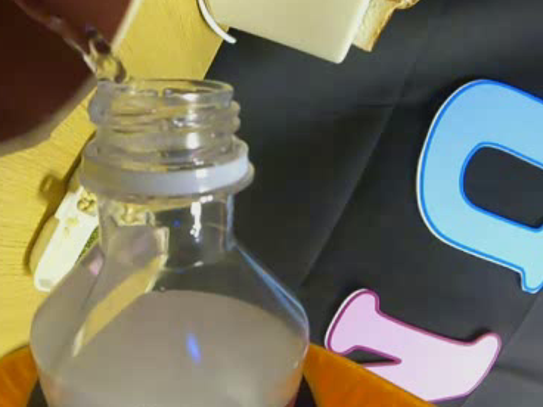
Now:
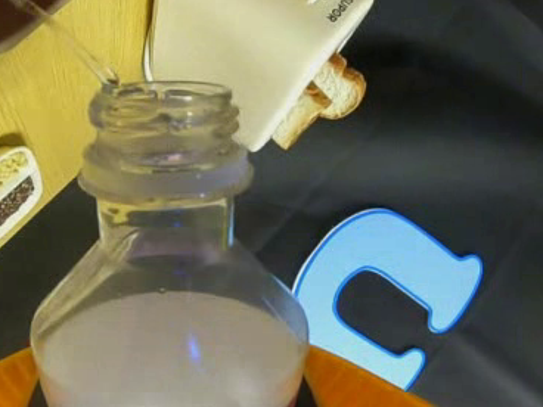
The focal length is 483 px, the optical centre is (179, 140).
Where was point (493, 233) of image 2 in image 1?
out of view
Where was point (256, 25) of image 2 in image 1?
out of view
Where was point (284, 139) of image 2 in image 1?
[365, 42]
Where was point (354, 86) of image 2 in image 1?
out of view
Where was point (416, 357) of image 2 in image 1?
out of view
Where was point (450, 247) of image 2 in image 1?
out of view
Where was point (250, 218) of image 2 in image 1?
[358, 127]
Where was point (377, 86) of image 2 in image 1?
out of view
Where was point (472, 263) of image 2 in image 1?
out of view
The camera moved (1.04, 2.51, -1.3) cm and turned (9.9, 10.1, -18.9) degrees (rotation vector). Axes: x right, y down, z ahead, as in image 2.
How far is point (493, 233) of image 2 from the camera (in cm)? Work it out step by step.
Same point in image 1: out of view, so can't triangulate
Depth by eye ~ 69.6 cm
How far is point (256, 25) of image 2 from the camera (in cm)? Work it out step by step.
Same point in image 1: out of view, so can't triangulate
Depth by eye ~ 35.6 cm
